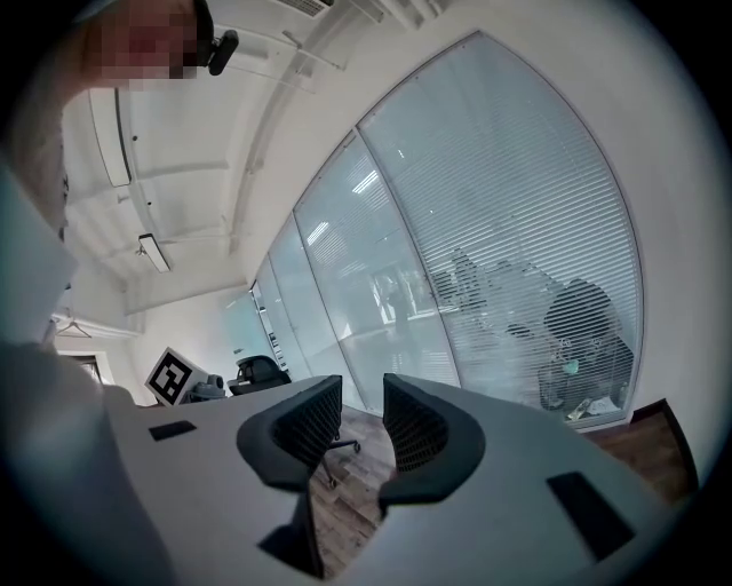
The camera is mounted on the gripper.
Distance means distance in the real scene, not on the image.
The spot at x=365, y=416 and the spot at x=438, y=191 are 2.14 m apart.
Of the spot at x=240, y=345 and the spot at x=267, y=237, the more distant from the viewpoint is the spot at x=240, y=345.
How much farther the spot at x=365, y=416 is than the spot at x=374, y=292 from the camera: 0.40 m.
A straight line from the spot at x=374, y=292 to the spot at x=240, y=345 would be 3.95 m long.
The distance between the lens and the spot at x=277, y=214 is 2.02 m.
